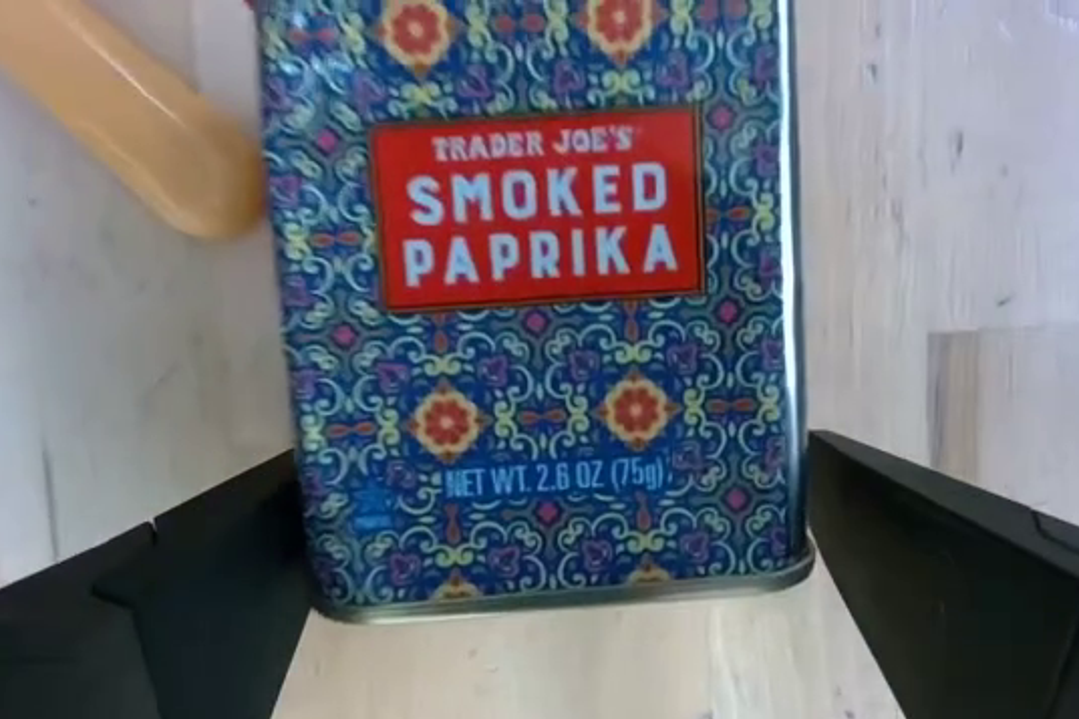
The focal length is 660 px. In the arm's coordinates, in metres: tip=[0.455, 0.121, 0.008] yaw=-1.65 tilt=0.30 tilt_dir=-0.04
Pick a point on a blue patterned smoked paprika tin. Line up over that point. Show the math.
Blue patterned smoked paprika tin: at (538, 303)
Going straight down, the gripper lands at: (587, 468)
Offset right in the image ≈ -0.008 m
Offset up in the image ≈ 0.026 m
Image right, in the arm's axes = (cos(yaw), sin(yaw)) = (cos(-1.65), sin(-1.65)) = (-0.079, -0.997)
Image up, in the arm's axes = (-sin(yaw), cos(yaw)) = (0.997, -0.079)
Move = offset right × image right + offset up × image up = -0.008 × (-0.079, -0.997) + 0.026 × (0.997, -0.079) = (0.027, 0.006) m
New position = tip + move = (0.455, 0.121) + (0.027, 0.006) = (0.482, 0.127) m
Distance to move = √(0.027² + 0.006²) = 0.028 m
Already lined up (within 0.02 m)? 0.028 ≥ 0.02, so no
